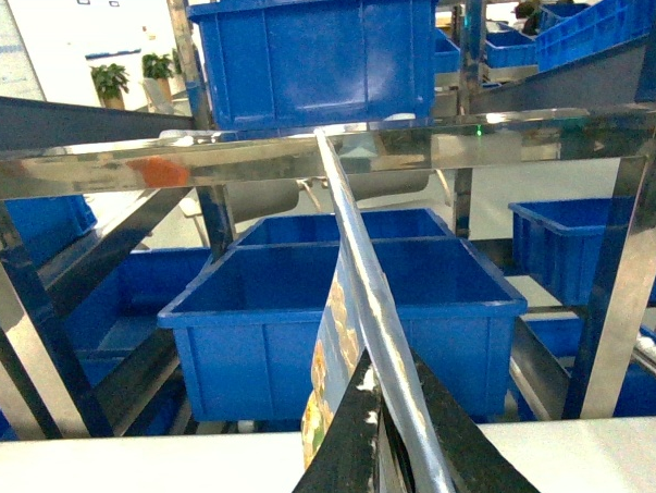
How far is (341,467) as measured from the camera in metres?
0.06

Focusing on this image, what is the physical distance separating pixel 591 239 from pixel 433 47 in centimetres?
51.2

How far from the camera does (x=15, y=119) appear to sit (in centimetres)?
52.7

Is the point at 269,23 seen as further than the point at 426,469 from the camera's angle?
Yes

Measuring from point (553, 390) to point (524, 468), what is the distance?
0.19 m

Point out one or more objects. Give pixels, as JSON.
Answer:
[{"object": "white table", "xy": [127, 468]}, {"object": "flower gift bag", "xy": [353, 276]}]

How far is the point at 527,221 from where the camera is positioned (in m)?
1.05

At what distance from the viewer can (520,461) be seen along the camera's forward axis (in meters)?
0.45

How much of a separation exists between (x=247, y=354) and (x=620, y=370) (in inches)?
17.33

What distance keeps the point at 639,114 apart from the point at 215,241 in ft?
3.32

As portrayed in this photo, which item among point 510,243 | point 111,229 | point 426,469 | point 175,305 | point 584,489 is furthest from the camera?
point 510,243

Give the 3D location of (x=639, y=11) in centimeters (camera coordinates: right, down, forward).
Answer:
(45.4, -34.4, 63.1)

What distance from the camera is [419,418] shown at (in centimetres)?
7.3

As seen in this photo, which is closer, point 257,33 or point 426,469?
point 426,469

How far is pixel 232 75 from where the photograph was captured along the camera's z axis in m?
0.64

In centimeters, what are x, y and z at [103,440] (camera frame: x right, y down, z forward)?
(-27.2, 23.6, 53.3)

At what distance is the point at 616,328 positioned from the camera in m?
0.44

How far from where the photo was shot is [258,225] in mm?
1111
